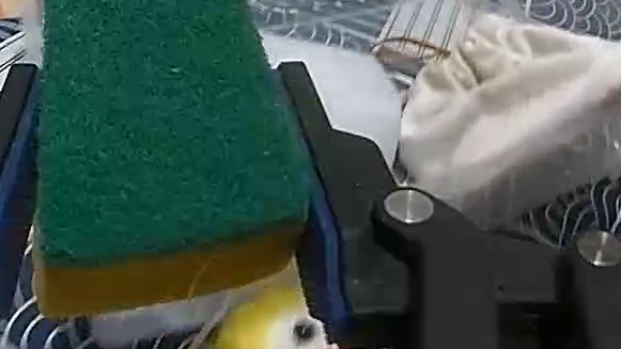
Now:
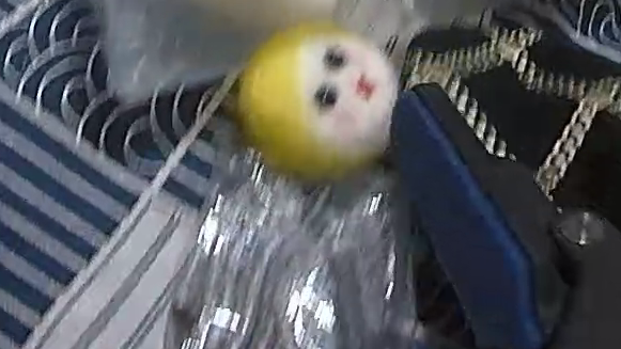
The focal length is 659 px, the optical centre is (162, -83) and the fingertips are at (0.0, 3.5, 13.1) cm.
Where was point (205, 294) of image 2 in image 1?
out of view
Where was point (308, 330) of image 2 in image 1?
out of view
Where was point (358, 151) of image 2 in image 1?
out of view
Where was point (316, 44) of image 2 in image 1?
[285, 321]
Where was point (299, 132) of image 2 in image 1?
out of view
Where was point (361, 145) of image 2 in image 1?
out of view
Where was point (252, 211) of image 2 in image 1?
out of view
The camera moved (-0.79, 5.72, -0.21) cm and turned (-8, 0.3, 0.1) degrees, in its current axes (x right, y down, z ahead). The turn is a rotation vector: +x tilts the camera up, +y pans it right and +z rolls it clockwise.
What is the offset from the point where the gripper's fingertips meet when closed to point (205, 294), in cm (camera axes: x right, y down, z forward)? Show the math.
Same point in image 1: out of view, so can't triangulate
Depth by eye ≈ 14.0 cm
Right of the camera ≈ 1.0 cm
Down from the camera ≈ 9.1 cm
From the fingertips = (right, down, depth) − fingertips = (1.0, 9.1, 14.0) − (0.0, 3.5, 13.1) = (1.0, 5.6, 0.9) cm
Is that point where the fingertips would close? no
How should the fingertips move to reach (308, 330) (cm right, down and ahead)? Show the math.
Same point in image 1: out of view, so can't triangulate
Depth by eye ≈ 12.9 cm
Right of the camera ≈ 3.4 cm
Down from the camera ≈ 9.6 cm
From the fingertips = (right, down, depth) − fingertips = (3.4, 9.6, 12.9) − (0.0, 3.5, 13.1) = (3.4, 6.1, -0.2) cm
Is that point where the fingertips would close? no
